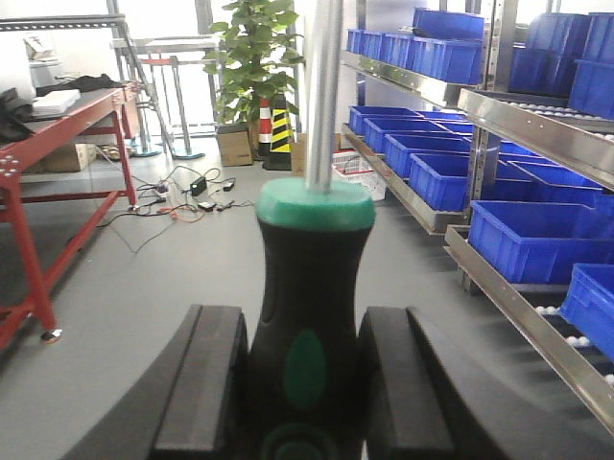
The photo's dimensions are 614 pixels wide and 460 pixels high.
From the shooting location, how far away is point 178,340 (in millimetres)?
95

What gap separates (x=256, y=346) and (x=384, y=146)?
2709mm

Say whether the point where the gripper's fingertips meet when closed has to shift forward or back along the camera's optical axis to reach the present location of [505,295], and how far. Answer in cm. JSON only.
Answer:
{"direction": "forward", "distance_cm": 138.3}

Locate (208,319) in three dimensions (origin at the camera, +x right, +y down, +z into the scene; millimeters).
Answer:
(-21, 22, 102)

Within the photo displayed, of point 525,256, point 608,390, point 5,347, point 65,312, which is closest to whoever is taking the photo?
point 608,390

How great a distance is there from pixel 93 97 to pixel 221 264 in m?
1.205

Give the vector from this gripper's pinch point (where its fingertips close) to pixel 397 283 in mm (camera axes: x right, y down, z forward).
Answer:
(419, 285, 2075)

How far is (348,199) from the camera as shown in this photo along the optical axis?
0.307 ft

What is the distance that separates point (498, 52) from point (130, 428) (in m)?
1.829

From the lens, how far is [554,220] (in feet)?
5.946

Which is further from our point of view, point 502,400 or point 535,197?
point 535,197

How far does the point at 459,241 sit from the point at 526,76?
28.76 inches

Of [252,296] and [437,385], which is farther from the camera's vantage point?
[252,296]

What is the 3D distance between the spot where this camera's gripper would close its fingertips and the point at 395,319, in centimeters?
2.6

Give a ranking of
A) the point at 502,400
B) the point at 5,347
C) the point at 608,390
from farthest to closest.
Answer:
the point at 5,347 > the point at 608,390 > the point at 502,400

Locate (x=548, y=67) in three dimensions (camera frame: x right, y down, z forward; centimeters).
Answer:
(96.1, -59.1, 190.8)

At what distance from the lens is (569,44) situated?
1.821 metres

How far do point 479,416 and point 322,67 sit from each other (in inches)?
2.47

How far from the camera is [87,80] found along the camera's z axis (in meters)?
2.866

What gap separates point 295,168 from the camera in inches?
138.80

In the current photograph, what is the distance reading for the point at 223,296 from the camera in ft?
7.033

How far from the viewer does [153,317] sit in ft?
6.619

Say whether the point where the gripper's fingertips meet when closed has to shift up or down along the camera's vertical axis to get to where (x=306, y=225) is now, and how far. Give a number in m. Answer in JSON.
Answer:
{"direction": "up", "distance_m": 0.028}

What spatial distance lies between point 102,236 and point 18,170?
3.729 feet

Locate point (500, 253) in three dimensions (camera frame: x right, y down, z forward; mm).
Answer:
(630, 125, 1557)

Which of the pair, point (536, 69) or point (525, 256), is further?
point (536, 69)

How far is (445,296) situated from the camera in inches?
82.01
